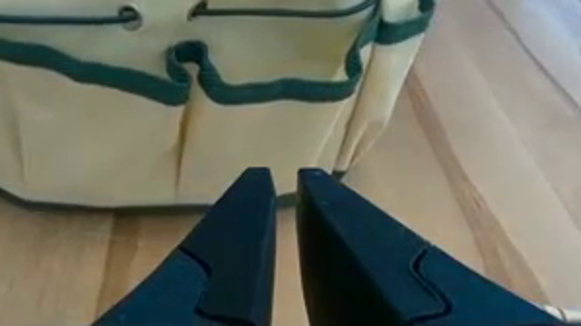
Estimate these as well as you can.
1. please estimate depth for the bag at 162,39
Use cm. Number only.
20.6
2. Point 203,4 is how far from the camera in cm? Number only.
20.0
3. Point 183,32 is it farther from camera than point 123,224? True or false?
false
